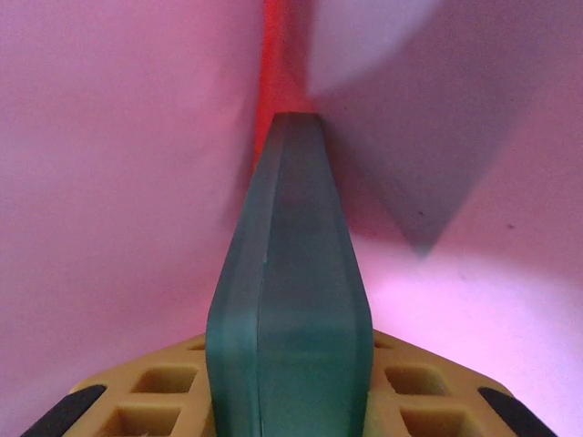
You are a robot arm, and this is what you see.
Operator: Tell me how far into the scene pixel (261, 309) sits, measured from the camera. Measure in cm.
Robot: approx. 6.0 cm
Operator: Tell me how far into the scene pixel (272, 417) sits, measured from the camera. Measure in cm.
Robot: approx. 6.1 cm
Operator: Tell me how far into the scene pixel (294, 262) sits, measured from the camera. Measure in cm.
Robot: approx. 7.0 cm
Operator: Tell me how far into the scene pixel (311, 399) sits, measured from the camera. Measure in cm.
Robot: approx. 6.0 cm
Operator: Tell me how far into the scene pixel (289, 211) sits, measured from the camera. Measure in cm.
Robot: approx. 8.5 cm
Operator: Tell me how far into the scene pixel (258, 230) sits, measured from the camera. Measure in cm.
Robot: approx. 8.0 cm
